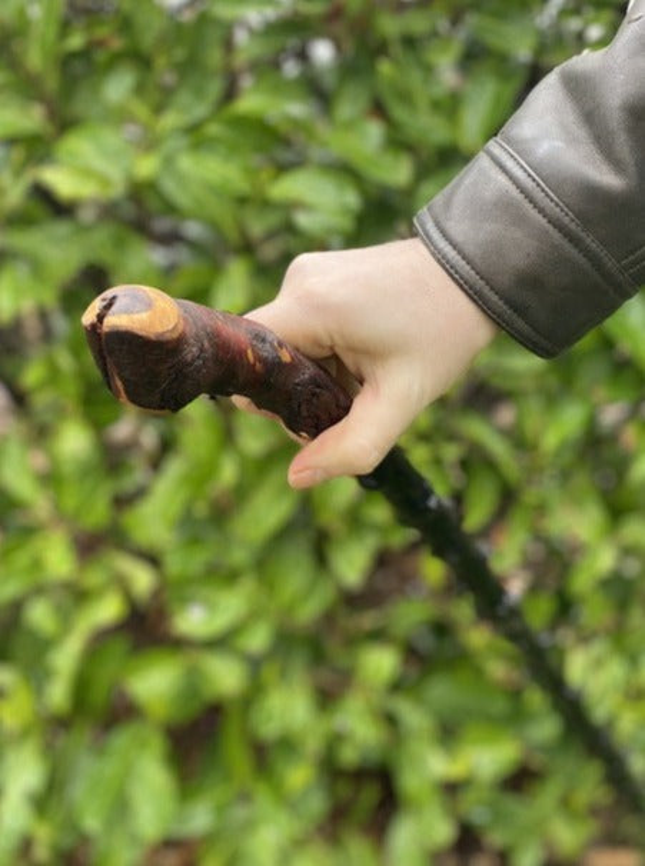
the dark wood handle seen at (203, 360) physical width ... 1.8 inches.
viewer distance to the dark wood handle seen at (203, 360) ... 29.1 inches.
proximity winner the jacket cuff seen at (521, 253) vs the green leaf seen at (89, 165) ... The jacket cuff.
